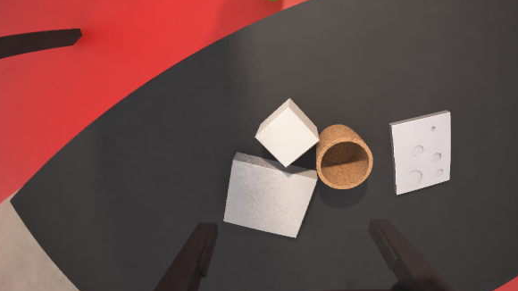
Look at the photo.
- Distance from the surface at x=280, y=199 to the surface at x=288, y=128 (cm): 9.2
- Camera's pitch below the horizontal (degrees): 66
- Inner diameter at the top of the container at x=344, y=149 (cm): 4.6
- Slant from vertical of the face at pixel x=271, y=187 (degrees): 90
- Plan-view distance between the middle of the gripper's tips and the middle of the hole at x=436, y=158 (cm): 17.3
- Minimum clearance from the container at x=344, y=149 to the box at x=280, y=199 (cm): 1.4
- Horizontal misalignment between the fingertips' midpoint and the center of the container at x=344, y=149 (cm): 5.4
